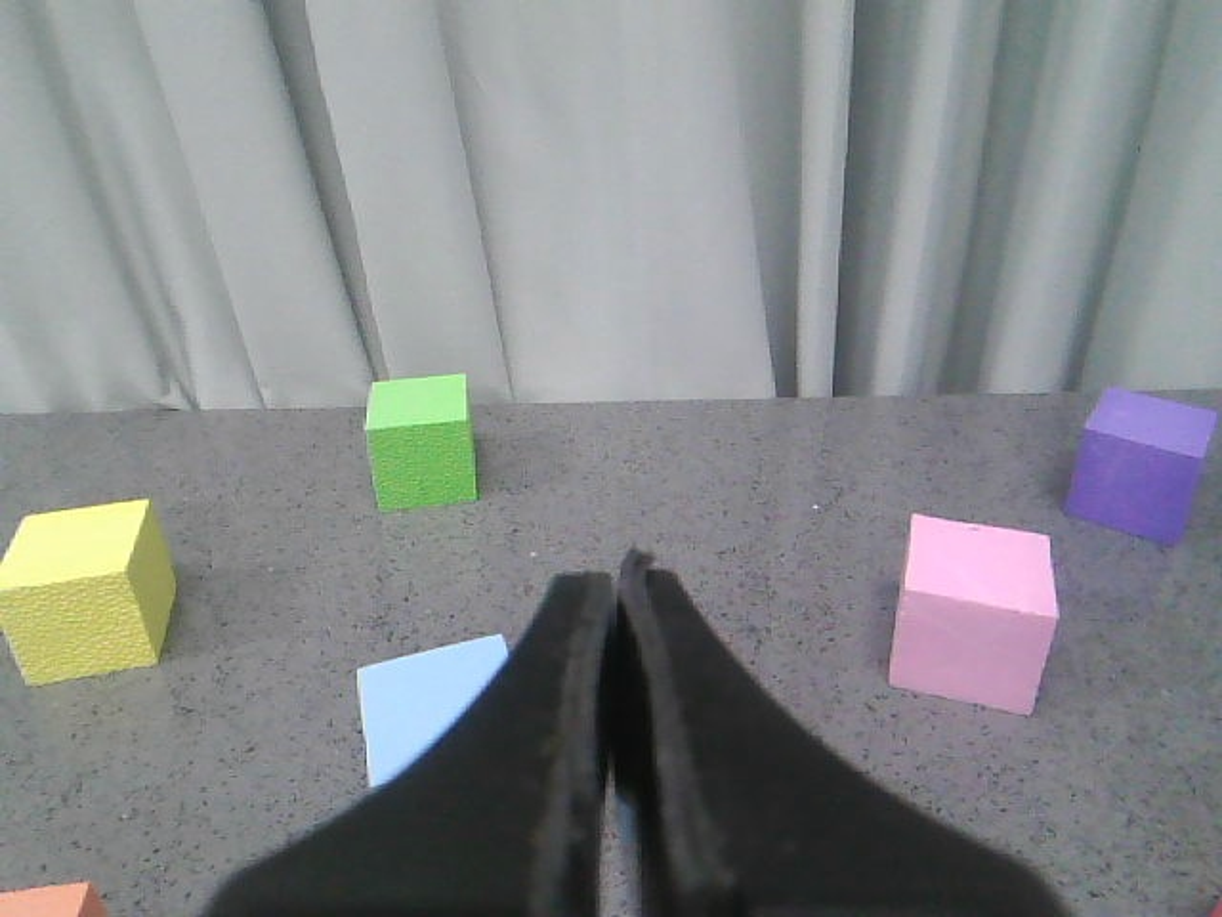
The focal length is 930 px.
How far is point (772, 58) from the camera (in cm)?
59.7
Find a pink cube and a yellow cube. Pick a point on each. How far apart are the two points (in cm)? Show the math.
Pink cube: pixel (978, 593), depth ≈ 41.2 cm
Yellow cube: pixel (86, 574), depth ≈ 44.2 cm
Gap in the image plane ≈ 40.6 cm
Depth gap = 44.2 - 41.2 = 3.0 cm
Straight-line distance = √(gap in the image plane² + depth gap²) = √(40.6² + 3.0²) = 40.7 cm
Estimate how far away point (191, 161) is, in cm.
60.0
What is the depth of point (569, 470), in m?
0.619
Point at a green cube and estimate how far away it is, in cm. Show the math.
Pixel: (417, 419)
Edges: (413, 379), (426, 505)
Apparent size = √((426 - 413)² + (505 - 379)²) = 127 px
Actual size ≈ 8.0 cm
Depth = focal length × actual size / apparent size = 930 × 8.0 / 127 = 58.6 cm
